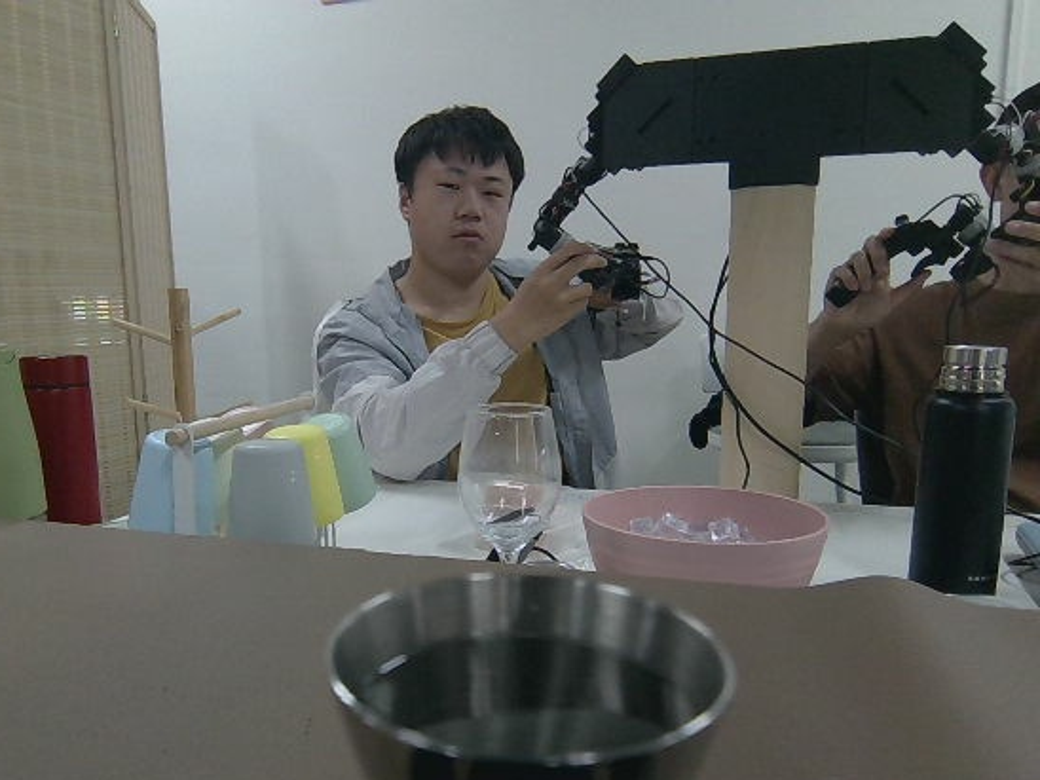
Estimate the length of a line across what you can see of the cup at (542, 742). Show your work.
Actual size ~ 8.0 cm
Edges: (352, 742), (705, 742)
Apparent size = 705 - 352 = 353 px
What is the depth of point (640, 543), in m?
0.660
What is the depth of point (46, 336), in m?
1.712
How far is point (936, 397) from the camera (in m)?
0.776
